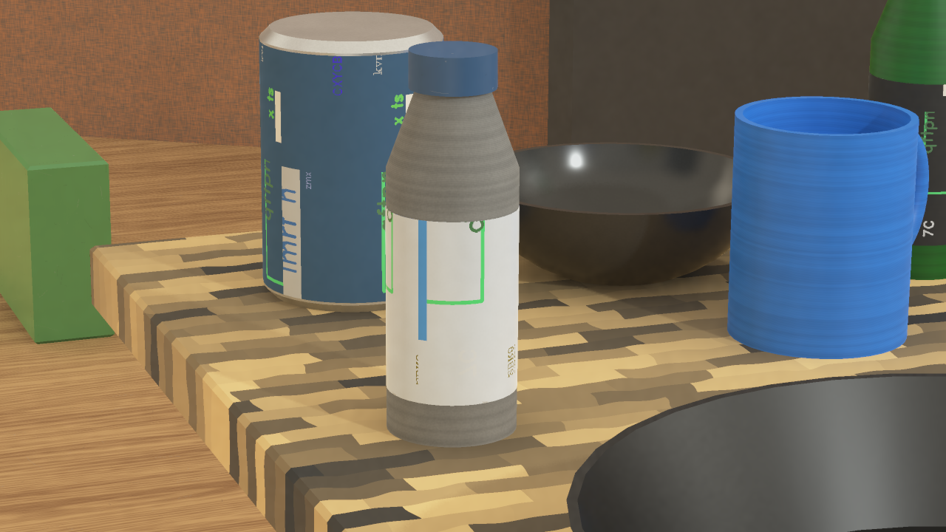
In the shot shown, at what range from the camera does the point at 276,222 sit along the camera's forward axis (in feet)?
3.31

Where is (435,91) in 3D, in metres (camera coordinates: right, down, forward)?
(-0.012, -0.058, 0.831)

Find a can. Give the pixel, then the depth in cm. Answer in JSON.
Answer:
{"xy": [331, 151], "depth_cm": 98.6}

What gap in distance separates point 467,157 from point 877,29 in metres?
0.28

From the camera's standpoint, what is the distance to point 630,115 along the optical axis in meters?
3.53

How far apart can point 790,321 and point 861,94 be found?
275.6cm

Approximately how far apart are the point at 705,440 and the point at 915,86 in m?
0.32

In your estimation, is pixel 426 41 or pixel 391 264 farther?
pixel 426 41

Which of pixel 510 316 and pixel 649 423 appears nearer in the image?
pixel 649 423

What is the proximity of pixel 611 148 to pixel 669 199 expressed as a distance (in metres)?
0.04

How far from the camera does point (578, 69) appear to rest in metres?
3.48

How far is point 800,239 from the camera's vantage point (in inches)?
37.09

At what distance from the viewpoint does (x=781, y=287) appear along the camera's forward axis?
3.117 feet

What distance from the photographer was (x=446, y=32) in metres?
3.81

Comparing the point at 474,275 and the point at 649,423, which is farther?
the point at 474,275

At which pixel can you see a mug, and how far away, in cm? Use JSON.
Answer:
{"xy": [824, 225], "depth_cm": 93.9}

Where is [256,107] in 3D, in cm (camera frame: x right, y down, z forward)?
(-33.6, -24.7, 391.2)

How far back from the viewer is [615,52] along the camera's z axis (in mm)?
3499

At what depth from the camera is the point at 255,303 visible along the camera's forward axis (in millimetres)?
1018
